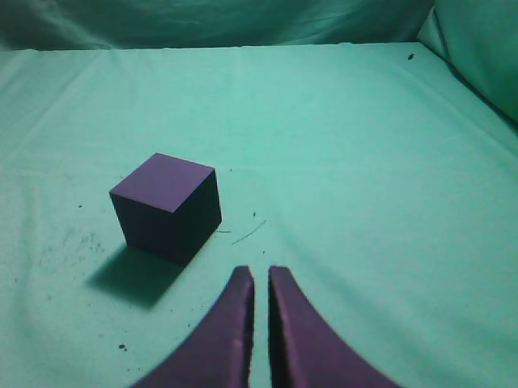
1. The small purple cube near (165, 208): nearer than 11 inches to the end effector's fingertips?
yes
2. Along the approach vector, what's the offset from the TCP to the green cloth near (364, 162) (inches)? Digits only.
10.3
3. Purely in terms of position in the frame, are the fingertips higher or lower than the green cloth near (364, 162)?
lower
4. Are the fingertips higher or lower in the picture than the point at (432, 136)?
lower
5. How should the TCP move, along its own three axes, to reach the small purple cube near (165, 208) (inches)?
left 2.3, then down 2.1, then forward 5.2
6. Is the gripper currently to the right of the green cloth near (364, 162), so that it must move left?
no
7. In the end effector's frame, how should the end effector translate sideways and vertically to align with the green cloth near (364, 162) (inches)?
right 4.4, then down 2.9
